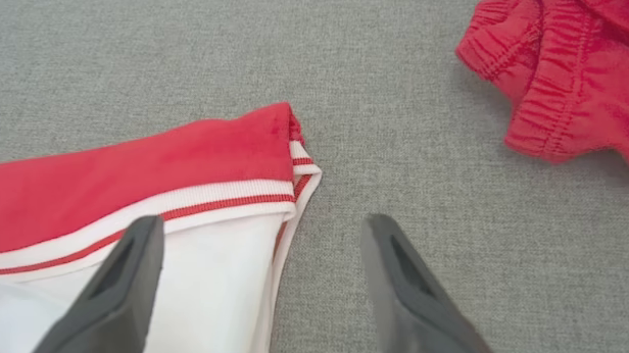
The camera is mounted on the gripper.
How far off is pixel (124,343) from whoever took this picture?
Pixel (124,343) sits about 3.2 in away.
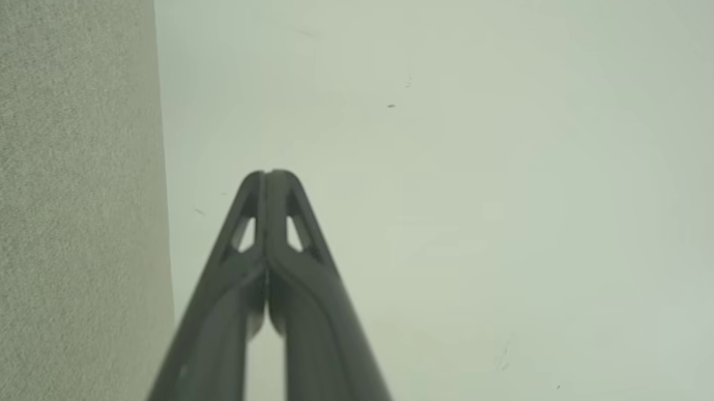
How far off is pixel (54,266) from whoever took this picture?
Pixel (54,266) sits about 8.2 in away.
